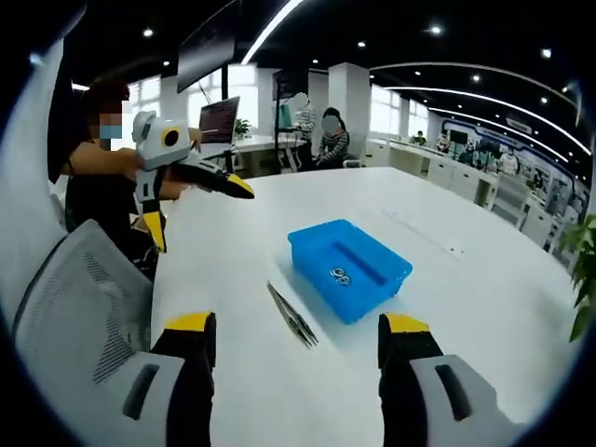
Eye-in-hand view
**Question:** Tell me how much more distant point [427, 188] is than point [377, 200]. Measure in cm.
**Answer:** roughly 18.6 cm

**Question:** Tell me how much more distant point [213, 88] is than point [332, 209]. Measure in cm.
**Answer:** roughly 257.0 cm

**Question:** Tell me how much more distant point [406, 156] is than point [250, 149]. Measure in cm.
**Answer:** roughly 71.7 cm

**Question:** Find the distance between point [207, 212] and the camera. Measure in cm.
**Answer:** roughly 49.9 cm

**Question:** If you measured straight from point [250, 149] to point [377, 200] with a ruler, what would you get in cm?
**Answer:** roughly 187.8 cm

